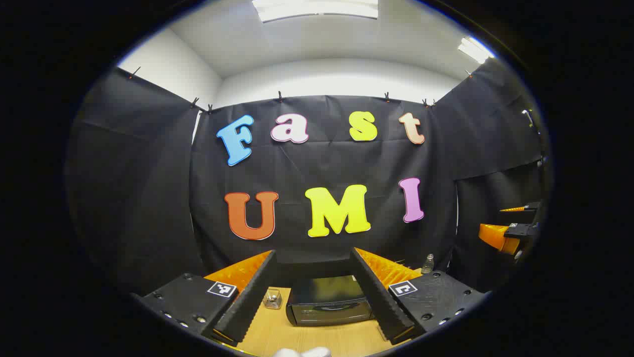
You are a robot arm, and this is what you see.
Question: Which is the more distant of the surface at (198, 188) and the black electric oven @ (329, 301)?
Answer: The surface at (198, 188)

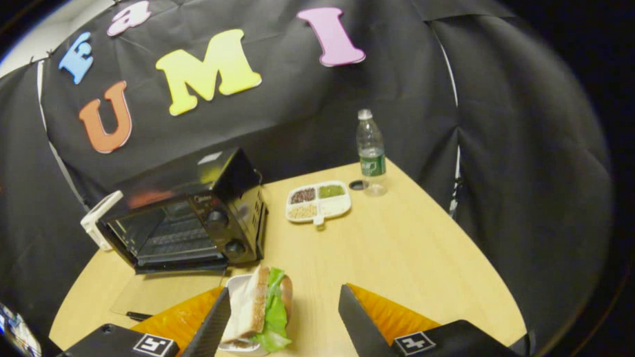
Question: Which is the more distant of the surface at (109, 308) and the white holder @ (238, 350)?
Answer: The surface at (109, 308)

